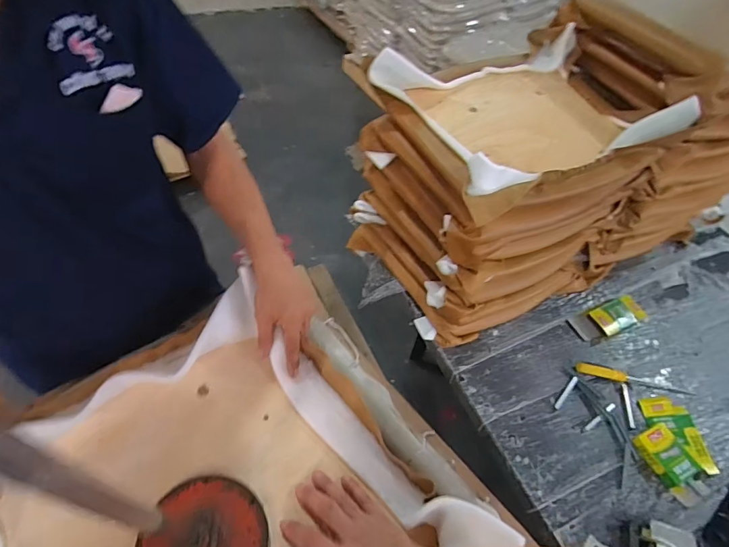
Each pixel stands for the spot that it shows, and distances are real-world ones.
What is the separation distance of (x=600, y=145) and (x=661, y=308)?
0.563 m

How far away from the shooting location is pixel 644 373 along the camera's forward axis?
1.072 meters

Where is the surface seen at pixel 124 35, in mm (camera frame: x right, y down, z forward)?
(-255, -253, 467)

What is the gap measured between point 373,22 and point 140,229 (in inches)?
95.80

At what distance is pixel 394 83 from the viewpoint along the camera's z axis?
93.3cm

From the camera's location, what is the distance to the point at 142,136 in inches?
22.20

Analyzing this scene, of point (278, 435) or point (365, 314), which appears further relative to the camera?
point (365, 314)

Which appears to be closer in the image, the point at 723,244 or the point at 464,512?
the point at 464,512

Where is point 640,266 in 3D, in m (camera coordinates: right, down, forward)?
(0.789, -0.020, 1.258)

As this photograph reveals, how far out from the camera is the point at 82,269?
1.858ft

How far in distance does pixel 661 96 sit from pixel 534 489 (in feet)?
2.703

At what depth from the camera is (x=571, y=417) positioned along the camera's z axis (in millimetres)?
989

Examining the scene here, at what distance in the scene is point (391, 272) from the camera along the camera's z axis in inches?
46.59

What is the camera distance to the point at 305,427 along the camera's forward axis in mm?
607

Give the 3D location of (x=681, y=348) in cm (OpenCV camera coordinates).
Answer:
(79.9, 19.0, 110.8)

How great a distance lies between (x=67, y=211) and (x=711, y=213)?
1529 mm

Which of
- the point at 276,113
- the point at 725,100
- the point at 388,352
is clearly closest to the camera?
the point at 725,100

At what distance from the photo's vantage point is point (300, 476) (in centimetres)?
56.8

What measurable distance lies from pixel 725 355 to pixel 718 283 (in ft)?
0.752

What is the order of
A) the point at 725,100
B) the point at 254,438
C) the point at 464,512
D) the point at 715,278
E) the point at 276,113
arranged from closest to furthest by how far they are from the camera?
the point at 464,512
the point at 254,438
the point at 725,100
the point at 715,278
the point at 276,113

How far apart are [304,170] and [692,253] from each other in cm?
190.4

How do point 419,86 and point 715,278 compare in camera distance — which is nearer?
point 419,86

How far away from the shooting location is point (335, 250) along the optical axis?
2.123 metres
